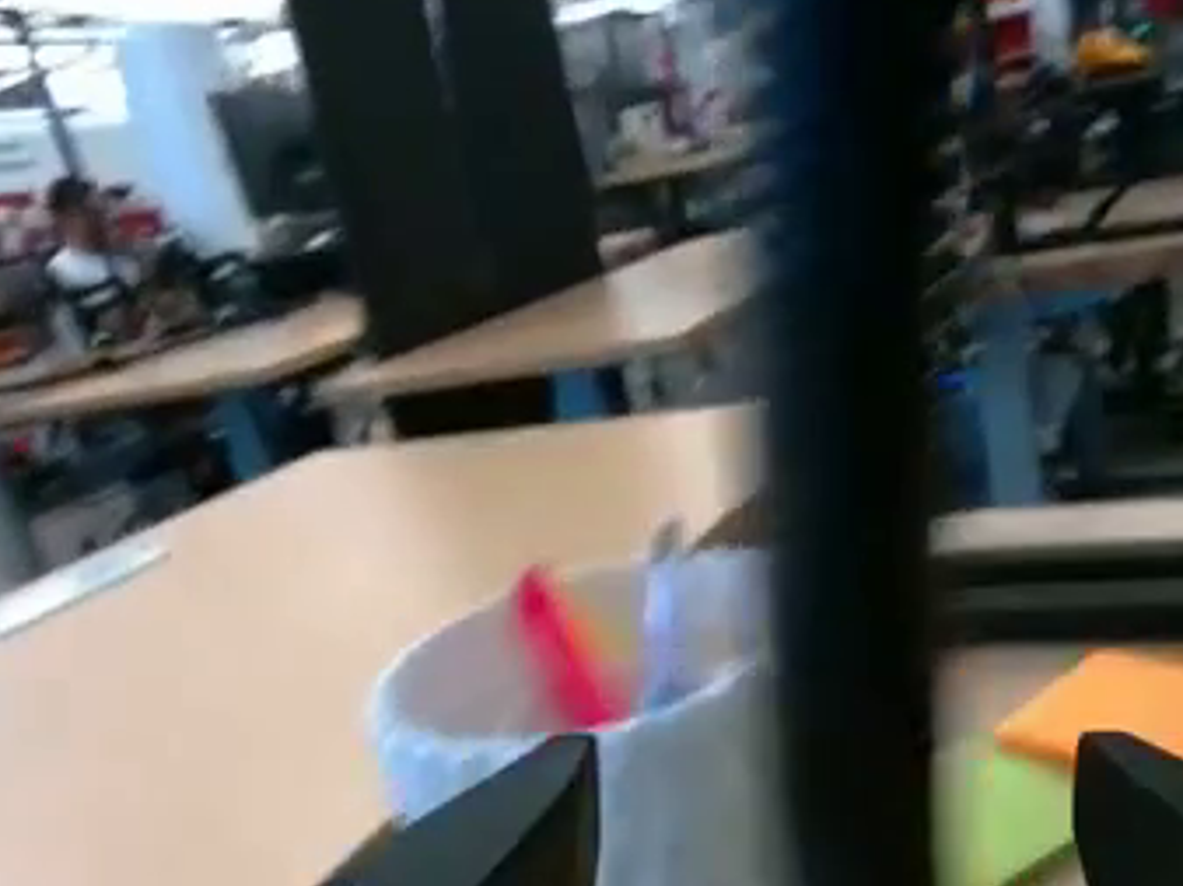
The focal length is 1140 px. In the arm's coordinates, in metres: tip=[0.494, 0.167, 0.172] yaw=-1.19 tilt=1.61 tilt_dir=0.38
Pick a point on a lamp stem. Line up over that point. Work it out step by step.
Lamp stem: at (848, 579)
Going straight down, the gripper lands at: (854, 785)
Offset right in the image ≈ 0.004 m
Offset up in the image ≈ -0.005 m, after correcting for the viewing angle (in raw pixels, the point is above the landing spot)
Image right, in the arm's axes = (cos(yaw), sin(yaw)) = (cos(-1.19), sin(-1.19)) = (0.372, -0.928)
Image up, in the arm's axes = (-sin(yaw), cos(yaw)) = (0.928, 0.372)
Move = offset right × image right + offset up × image up = 0.004 × (0.372, -0.928) + (-0.005) × (0.928, 0.372) = (-0.003, -0.006) m
Target = tip + move = (0.494, 0.167) + (-0.003, -0.006) = (0.491, 0.161) m
Length of the move = √((-0.003)² + (-0.006)²) = 0.007 m
Lined up to begin with (within 0.02 m)? 0.007 < 0.02, so yes
